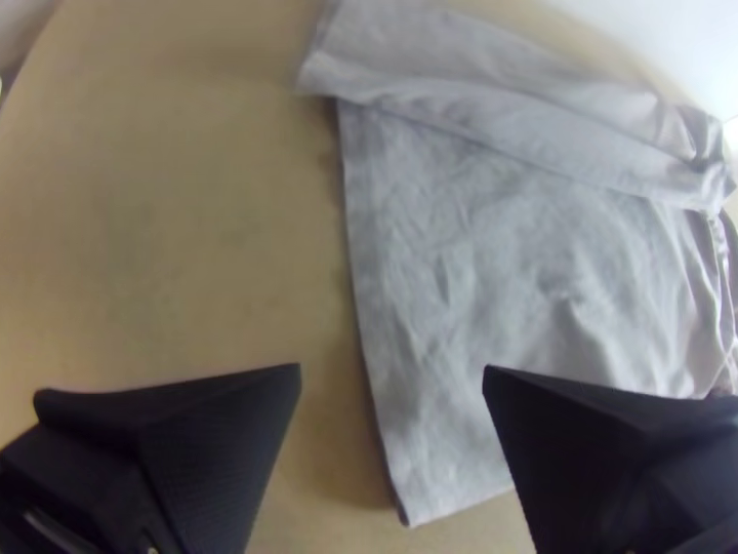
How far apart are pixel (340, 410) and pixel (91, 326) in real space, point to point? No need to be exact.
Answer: From pixel (340, 410) to pixel (91, 326) it is 14 centimetres.
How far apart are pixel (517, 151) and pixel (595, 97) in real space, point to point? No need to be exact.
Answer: From pixel (517, 151) to pixel (595, 97) it is 14 centimetres.
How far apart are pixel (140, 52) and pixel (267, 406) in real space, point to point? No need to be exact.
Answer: From pixel (140, 52) to pixel (267, 406) it is 26 centimetres.
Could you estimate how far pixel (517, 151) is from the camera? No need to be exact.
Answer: Relative to the camera, pixel (517, 151) sits at a depth of 23 centimetres.
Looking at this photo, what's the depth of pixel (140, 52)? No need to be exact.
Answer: Measured from the camera, pixel (140, 52) is 18 centimetres away.
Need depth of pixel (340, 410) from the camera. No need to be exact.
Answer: The camera is separated from pixel (340, 410) by 17 centimetres.
